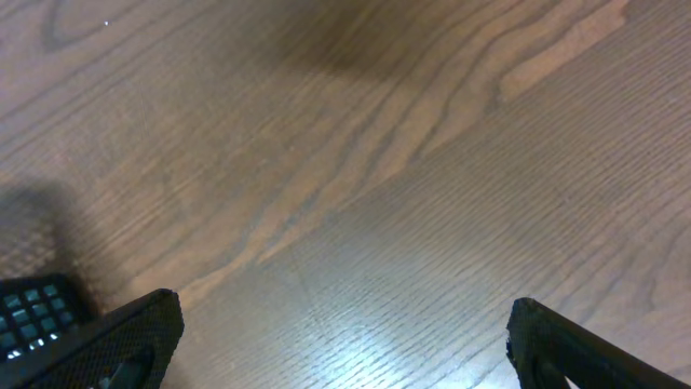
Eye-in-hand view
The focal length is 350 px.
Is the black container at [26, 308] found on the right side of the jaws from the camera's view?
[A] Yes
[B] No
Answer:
[B]
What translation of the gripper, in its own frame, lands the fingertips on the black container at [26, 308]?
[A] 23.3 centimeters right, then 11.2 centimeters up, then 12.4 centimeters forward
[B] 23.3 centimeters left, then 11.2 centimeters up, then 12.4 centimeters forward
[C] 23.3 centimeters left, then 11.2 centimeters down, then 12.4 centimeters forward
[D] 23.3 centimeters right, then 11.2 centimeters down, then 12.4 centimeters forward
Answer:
[C]
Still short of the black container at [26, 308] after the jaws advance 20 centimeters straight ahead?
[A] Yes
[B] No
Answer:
[B]
